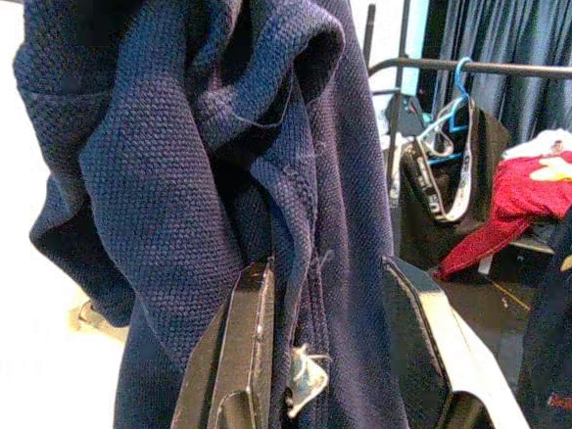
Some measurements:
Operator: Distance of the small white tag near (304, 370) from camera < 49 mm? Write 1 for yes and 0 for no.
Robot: 0
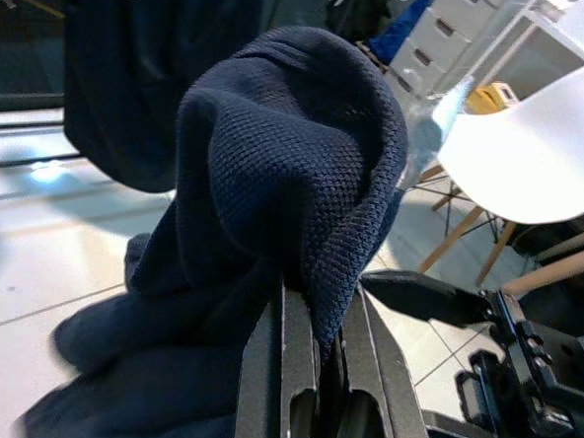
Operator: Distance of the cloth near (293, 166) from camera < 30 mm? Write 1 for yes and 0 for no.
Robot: 0
